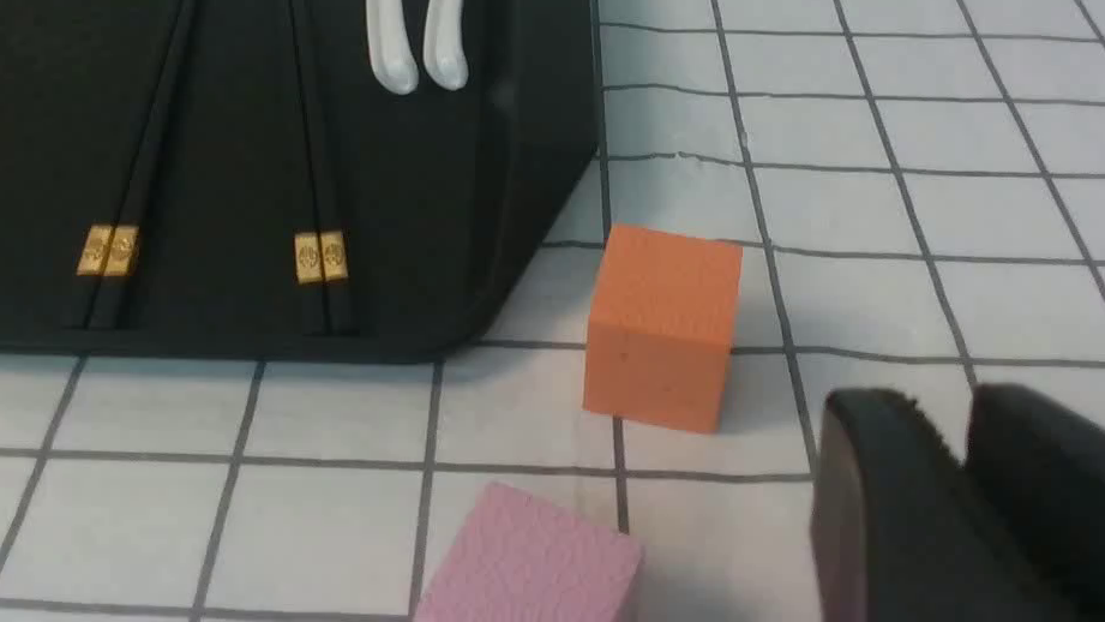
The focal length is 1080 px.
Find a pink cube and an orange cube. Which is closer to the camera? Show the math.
Pink cube: at (529, 561), depth ≈ 20.9 cm
Orange cube: at (662, 327), depth ≈ 24.6 cm
Depths: 20.9 < 24.6
Closer: pink cube
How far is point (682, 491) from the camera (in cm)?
25.7
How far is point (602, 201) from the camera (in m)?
0.332
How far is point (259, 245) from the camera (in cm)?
31.4
